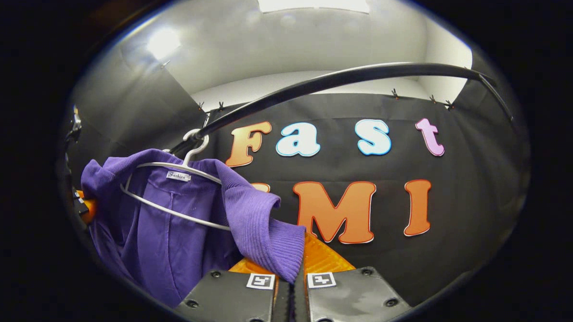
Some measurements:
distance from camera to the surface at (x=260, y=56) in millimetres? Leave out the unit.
1618

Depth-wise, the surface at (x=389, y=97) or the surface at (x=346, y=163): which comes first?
surface at (x=346, y=163)

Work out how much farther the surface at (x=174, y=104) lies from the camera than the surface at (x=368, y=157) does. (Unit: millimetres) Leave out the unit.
201

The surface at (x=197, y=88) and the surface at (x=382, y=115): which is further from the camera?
surface at (x=197, y=88)

